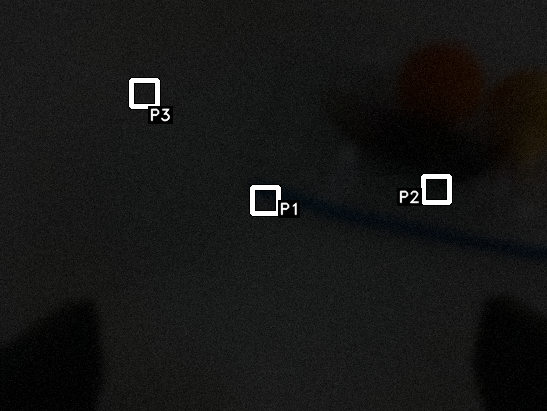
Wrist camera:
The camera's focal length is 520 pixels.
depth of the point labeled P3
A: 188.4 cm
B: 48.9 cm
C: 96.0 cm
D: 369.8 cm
B
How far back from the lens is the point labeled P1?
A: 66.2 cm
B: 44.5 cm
B
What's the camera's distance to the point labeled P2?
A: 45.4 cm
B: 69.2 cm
A
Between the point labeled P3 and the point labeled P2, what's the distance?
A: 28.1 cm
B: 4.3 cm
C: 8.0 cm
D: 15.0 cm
A
